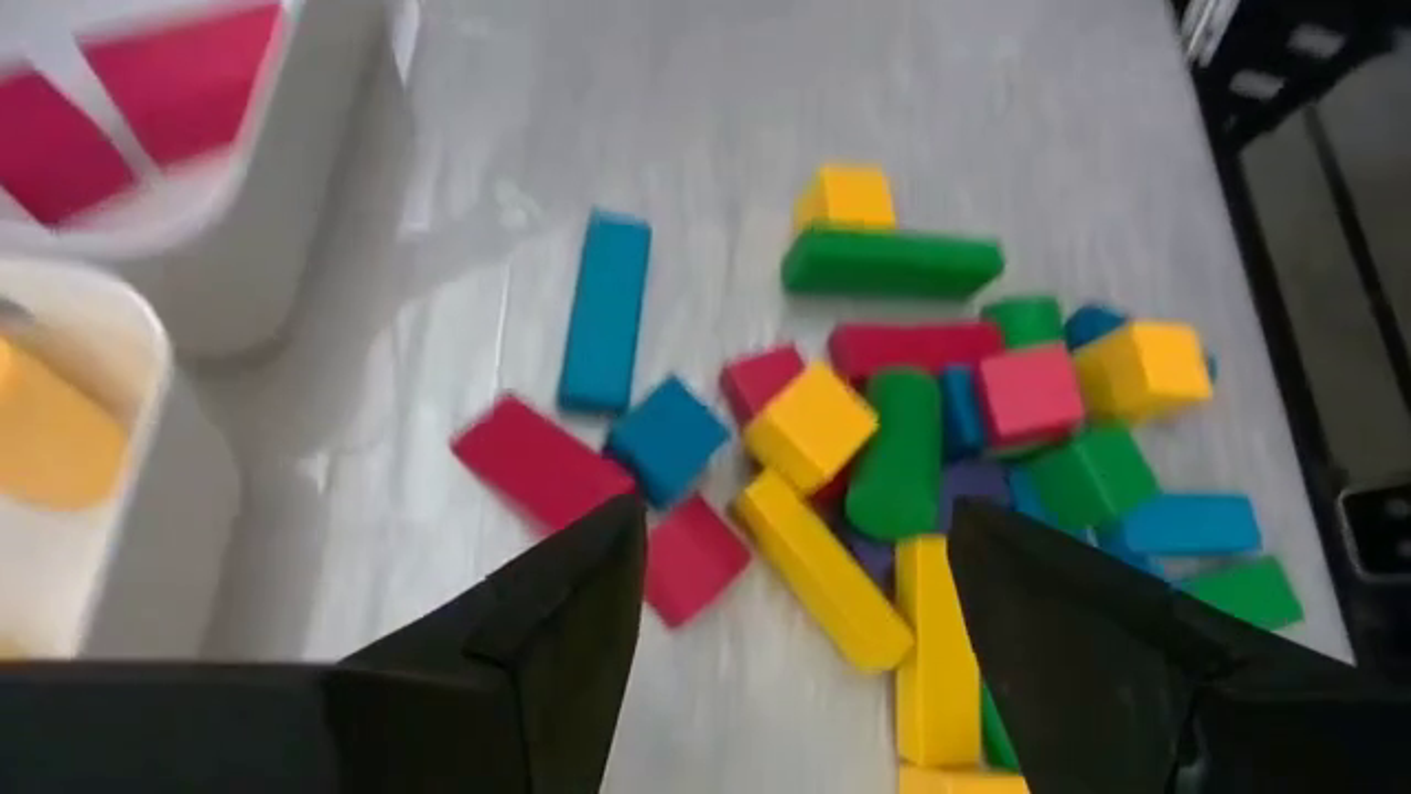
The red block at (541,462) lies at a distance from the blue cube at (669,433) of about 4 centimetres.
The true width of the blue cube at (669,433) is 3 centimetres.
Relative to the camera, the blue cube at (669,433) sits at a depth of 23 centimetres.
